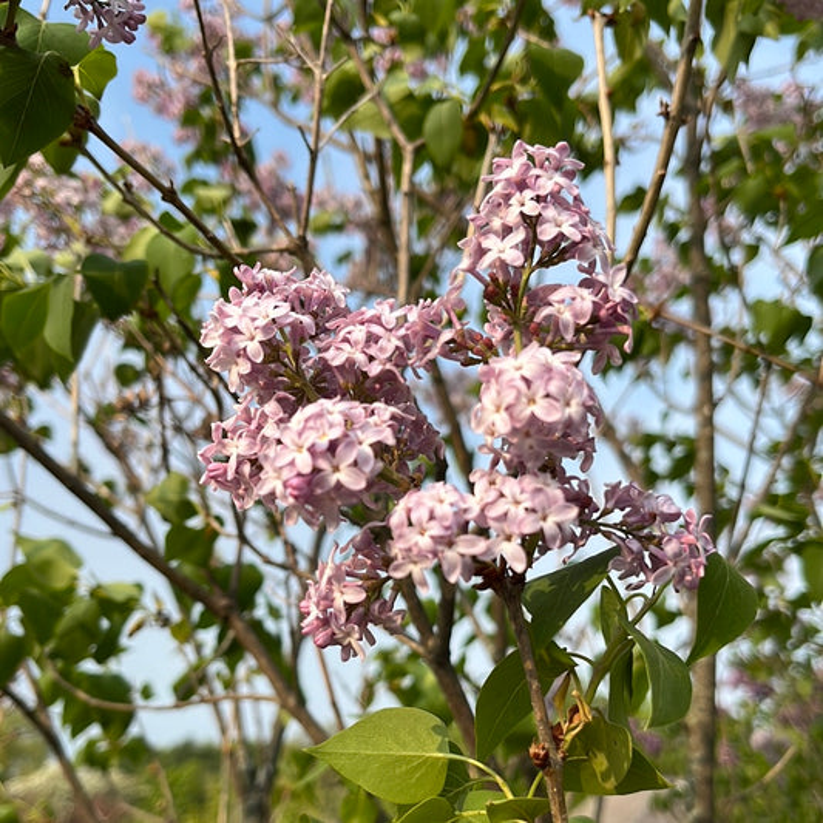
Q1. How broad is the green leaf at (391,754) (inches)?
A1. roughly 1.4 in

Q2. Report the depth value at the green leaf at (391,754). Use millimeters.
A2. roughly 559 mm

